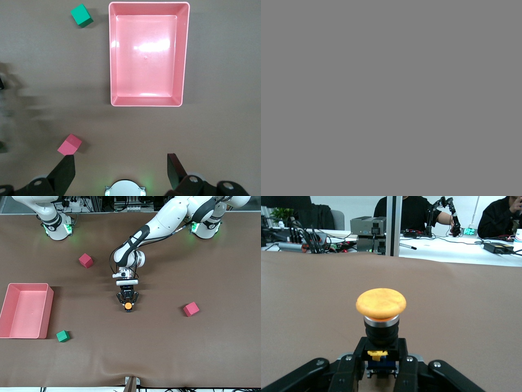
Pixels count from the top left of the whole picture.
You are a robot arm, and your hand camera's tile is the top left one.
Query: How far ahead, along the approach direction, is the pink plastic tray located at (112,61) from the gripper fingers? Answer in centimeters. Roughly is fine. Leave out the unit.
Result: 38
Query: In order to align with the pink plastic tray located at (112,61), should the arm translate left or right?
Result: left
